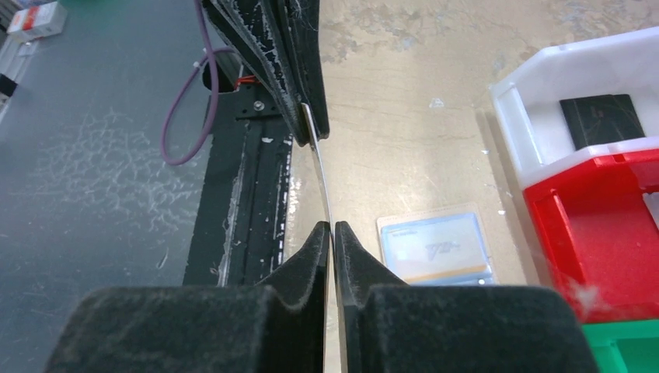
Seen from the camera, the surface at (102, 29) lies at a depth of 0.597 m.
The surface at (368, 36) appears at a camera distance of 0.473 m.
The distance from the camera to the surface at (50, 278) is 0.407 m.
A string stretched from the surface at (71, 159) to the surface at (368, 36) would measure 0.462 m.
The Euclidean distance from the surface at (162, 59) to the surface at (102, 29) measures 0.176 m.
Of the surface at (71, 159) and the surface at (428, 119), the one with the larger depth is the surface at (71, 159).
